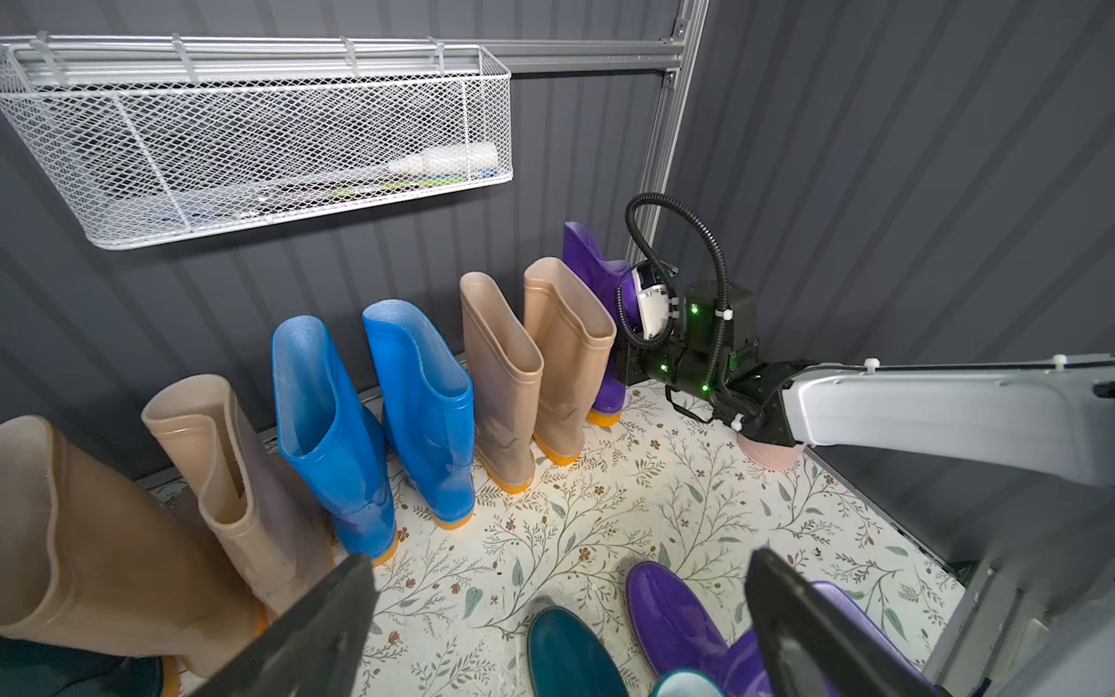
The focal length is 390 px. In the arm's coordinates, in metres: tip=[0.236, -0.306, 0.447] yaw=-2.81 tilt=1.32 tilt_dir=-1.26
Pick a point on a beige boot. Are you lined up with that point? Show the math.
Beige boot: pixel (567, 320)
Where the gripper would land if it went straight down: below the picture
Error right in the picture: about 0.026 m
Error up in the picture: about 0.319 m
Picture right, in the arm's axes = (cos(yaw), sin(yaw)) = (cos(-2.81), sin(-2.81)) = (-0.946, -0.326)
Picture up, in the arm's axes = (-sin(yaw), cos(yaw)) = (0.326, -0.946)
Move = error right * picture right + error up * picture up = 0.026 * (-0.946, -0.326) + 0.319 * (0.326, -0.946) = (0.079, -0.310) m
New position = tip + move = (0.236, -0.306) + (0.079, -0.310) = (0.315, -0.616) m
Distance to move = sqrt(0.079^2 + (-0.310)^2) = 0.320 m
Lined up (within 0.02 m)? 0.320 >= 0.02, so no
